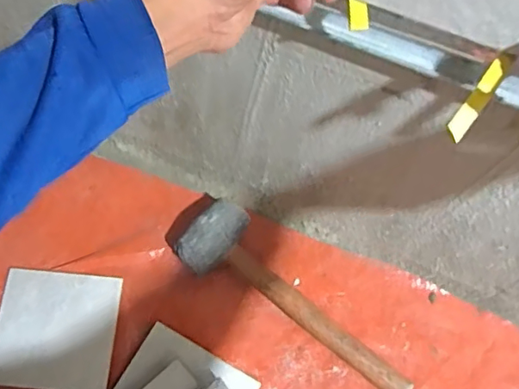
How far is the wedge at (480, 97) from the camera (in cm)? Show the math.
Edge pixels: (510, 53), (451, 136)
Actual size ≈ 7.2 cm
Apparent size = √((510 - 451)² + (136 - 53)²) = 102 px
Focal length ≈ 540 px
Distance = focal length × actual size / apparent size = 540 × 7.2 / 102 = 38.1 cm
